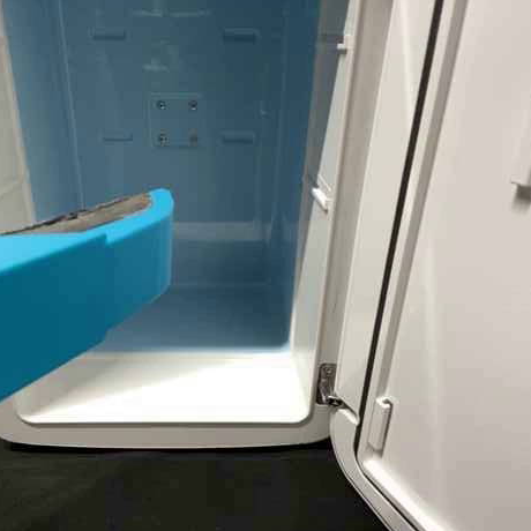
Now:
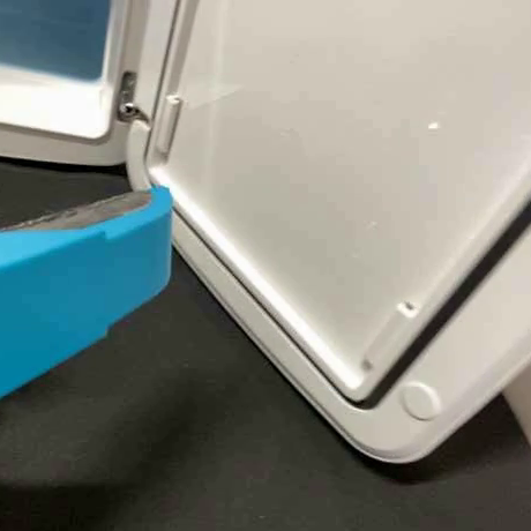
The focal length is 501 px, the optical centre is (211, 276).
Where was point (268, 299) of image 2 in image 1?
out of view
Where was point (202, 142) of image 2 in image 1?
[426, 451]
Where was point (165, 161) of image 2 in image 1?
[379, 455]
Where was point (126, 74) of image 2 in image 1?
[324, 364]
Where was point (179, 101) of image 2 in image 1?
[390, 403]
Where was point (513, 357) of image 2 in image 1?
out of view
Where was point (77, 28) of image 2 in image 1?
[253, 288]
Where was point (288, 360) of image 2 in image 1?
out of view
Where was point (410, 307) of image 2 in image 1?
out of view
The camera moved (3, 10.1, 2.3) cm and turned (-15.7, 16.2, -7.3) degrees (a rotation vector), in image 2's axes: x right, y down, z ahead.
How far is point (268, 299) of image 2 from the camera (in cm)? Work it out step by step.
In image 1: out of view, so can't triangulate
Depth by eye ~ 26.8 cm
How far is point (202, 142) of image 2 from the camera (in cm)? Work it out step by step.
In image 1: (426, 451)
Lens distortion: small
Without the rotation = (426, 451) rotated by (15.7, -16.2, 7.3) degrees = (253, 314)
Disparity in y = 314 - 142 = 172 px
Pixels from centre = 314 - 276 = 38 px
Depth = (focal length * move down - pixels from centre * move ahead) / disparity = (501 * 10.1 - 38 * 2.3) / 172 = (5060.1 - 87.4) / 172 = 4972.7 / 172 = 28.9 cm
